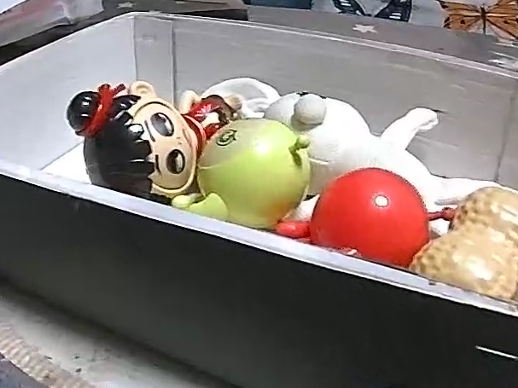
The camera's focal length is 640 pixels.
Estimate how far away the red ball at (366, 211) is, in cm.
25.3
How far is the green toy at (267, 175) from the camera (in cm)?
27.1
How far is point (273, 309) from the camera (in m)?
0.191
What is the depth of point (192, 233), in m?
0.191
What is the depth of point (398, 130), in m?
0.298
